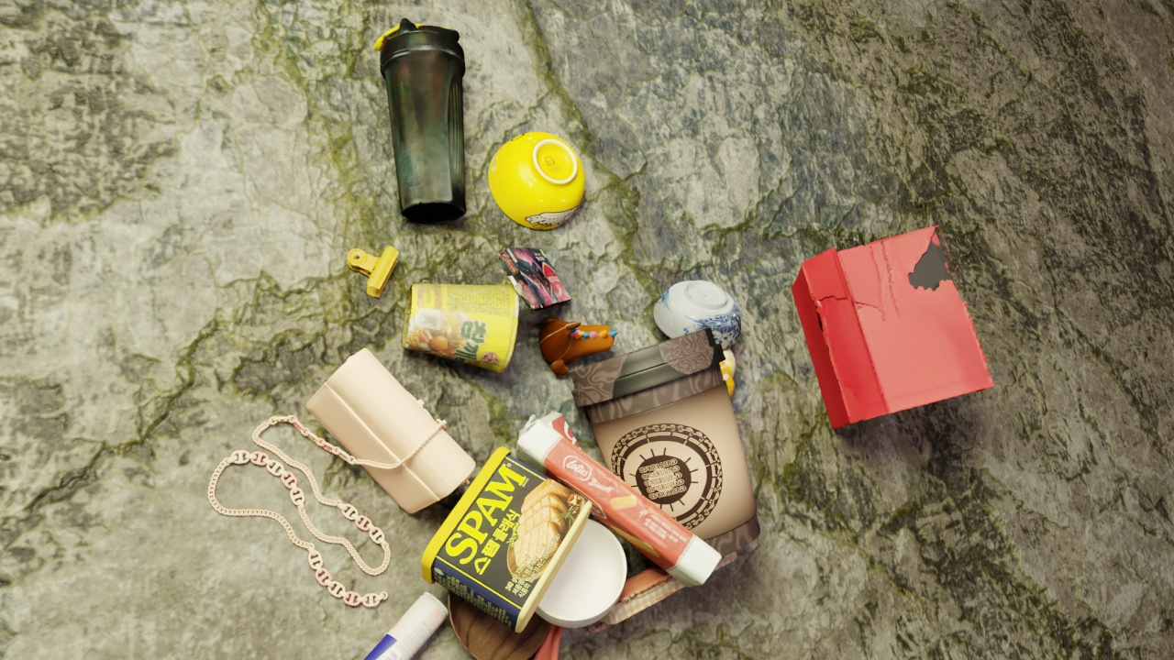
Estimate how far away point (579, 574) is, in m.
0.81
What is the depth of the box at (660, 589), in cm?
91.1
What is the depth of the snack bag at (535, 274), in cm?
92.6
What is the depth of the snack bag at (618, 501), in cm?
82.7
